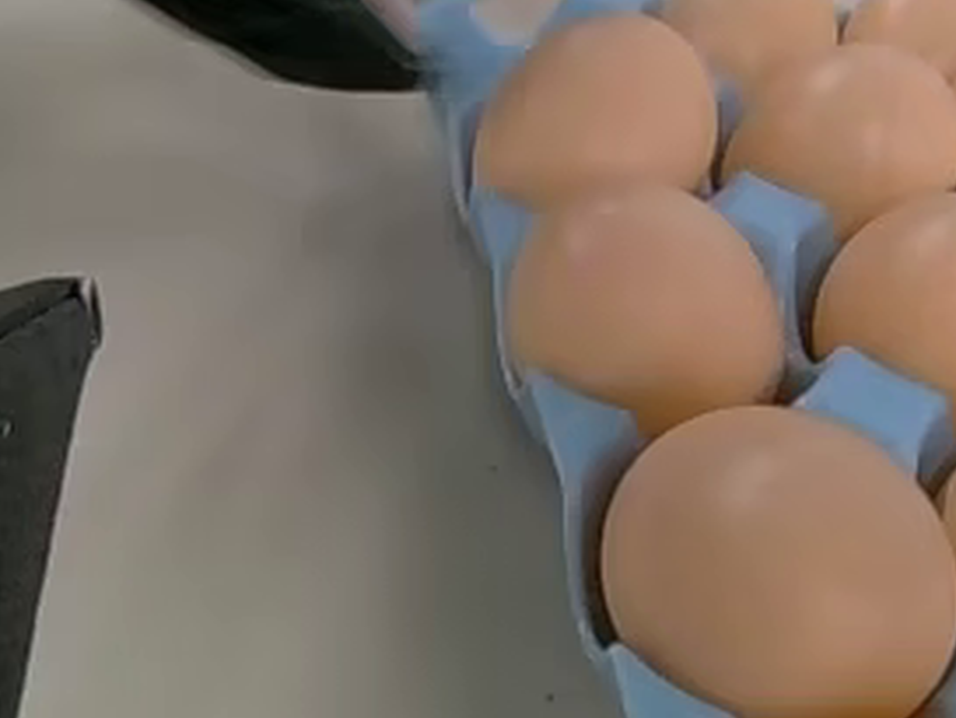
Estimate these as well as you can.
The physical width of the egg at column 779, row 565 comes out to 46 millimeters.
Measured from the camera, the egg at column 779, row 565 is 170 millimeters away.
